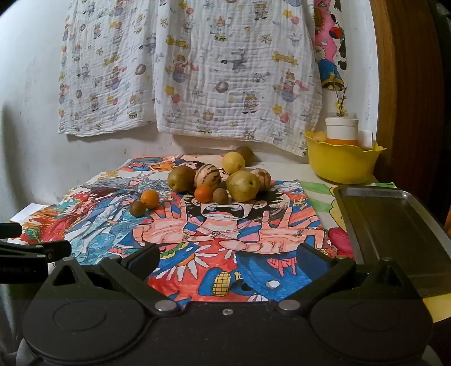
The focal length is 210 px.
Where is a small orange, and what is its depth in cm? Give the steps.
Position in the image: (204, 192)
Edges: (194, 192), (212, 195)
Size in pixels = √((212 - 194)² + (195 - 192)²) = 18 px
Real size ≈ 3.3 cm
Depth = focal length · real size / size in pixels = 210 · 3.3 / 18 = 38.5 cm
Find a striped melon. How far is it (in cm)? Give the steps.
Position in the image: (207, 176)
Edges: (195, 174), (221, 178)
Size in pixels = √((221 - 195)² + (178 - 174)²) = 26 px
Real size ≈ 4.9 cm
Depth = focal length · real size / size in pixels = 210 · 4.9 / 26 = 39.6 cm
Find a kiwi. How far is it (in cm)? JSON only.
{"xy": [138, 207], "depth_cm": 31.5}
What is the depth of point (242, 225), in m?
0.302
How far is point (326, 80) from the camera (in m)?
0.481
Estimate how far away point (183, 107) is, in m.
0.538
